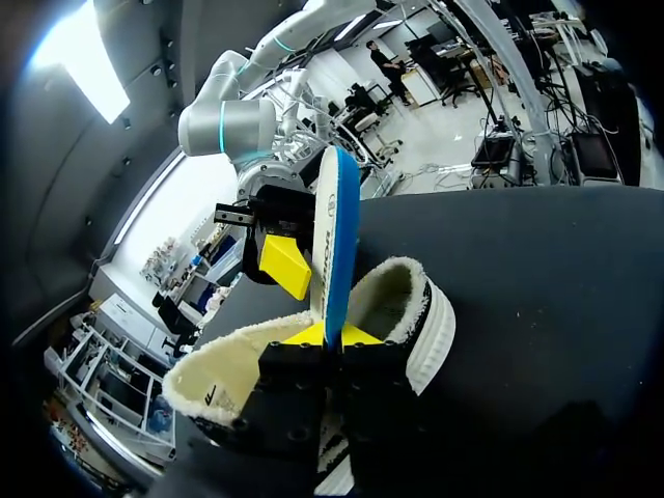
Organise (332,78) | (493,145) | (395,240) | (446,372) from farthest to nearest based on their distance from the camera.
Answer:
(332,78) → (493,145) → (395,240) → (446,372)

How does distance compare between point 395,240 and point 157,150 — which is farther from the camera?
point 157,150

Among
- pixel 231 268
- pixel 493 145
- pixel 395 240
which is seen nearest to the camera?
pixel 395 240

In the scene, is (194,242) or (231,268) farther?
(194,242)

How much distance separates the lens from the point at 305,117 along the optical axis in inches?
79.86

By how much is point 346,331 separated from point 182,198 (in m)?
4.744

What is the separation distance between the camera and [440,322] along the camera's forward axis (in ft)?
0.336

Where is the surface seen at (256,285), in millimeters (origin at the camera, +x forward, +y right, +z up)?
(458, -171, -92)

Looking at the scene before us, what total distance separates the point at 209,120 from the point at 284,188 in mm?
232

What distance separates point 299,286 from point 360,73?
5895mm

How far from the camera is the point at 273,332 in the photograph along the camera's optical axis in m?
0.115

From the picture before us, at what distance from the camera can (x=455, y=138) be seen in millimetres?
1789

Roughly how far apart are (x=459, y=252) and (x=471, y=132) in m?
2.256

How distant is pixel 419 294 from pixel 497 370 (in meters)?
0.075

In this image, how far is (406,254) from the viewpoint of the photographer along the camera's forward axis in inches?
8.38

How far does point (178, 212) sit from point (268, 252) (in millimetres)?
4659

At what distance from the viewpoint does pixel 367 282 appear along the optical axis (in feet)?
0.539

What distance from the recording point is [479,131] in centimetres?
157.1

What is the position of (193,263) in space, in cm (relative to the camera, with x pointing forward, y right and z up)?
(375.7, -283.0, -38.2)

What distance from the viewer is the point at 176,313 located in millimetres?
2481

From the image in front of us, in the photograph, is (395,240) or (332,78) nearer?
(395,240)

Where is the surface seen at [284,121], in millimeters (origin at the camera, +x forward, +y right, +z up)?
(1211, -312, 774)

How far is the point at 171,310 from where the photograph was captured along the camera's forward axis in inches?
97.45
